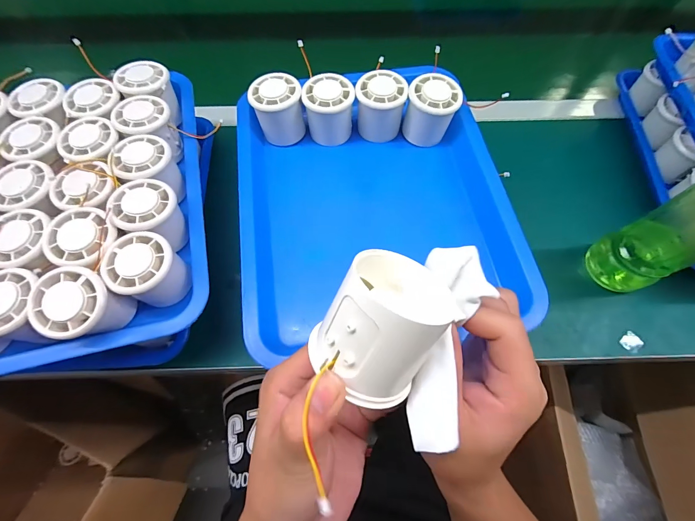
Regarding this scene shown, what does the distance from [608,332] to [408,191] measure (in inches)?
10.77

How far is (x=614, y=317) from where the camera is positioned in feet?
1.216

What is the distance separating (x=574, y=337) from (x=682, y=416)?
545 millimetres

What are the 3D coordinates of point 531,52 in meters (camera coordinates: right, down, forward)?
(0.508, -0.573, 0.903)

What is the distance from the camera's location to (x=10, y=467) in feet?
2.668

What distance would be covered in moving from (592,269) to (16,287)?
57.6cm

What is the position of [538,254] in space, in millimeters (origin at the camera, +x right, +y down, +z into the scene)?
(246, -8, 423)

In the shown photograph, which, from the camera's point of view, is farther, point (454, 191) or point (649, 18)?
point (649, 18)

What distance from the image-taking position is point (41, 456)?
89.1 cm

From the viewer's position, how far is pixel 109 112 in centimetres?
35.0

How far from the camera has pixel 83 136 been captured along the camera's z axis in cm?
33.4

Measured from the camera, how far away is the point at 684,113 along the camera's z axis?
406mm

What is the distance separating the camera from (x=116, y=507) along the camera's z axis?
59.2 cm

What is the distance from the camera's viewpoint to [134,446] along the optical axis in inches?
25.36

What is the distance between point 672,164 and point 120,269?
63.8 centimetres

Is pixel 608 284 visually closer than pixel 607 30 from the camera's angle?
Yes

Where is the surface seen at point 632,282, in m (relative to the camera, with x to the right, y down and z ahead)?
(0.323, 0.025, 0.372)

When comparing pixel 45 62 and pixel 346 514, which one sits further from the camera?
pixel 45 62

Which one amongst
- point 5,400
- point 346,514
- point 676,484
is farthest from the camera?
point 676,484

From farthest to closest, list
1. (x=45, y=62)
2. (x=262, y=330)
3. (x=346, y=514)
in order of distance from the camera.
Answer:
(x=45, y=62)
(x=262, y=330)
(x=346, y=514)

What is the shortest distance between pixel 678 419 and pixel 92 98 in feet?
3.611

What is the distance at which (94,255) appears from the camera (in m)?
0.280

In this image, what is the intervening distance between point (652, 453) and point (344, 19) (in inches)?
52.54
